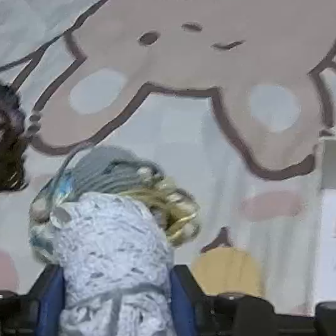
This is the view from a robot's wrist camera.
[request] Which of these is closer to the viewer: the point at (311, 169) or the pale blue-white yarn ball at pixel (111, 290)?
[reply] The pale blue-white yarn ball at pixel (111, 290).
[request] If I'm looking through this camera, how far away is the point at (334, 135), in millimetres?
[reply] 368mm.
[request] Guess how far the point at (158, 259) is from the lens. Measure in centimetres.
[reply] 13cm.
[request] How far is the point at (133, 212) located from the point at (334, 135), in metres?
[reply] 0.27m.
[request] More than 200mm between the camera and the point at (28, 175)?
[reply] Yes.
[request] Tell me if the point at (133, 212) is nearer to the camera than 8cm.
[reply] No.
